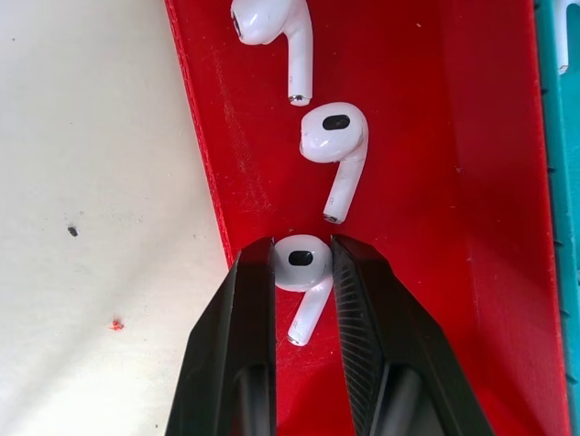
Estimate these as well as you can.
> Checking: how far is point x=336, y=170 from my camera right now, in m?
0.106 m.
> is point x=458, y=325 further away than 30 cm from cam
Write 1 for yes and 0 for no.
0
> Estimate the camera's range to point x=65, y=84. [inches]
4.0 in.
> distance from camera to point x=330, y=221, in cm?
10.6 cm.
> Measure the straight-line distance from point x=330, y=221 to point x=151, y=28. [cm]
7.4 cm.
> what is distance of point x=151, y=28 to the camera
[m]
0.099 m.
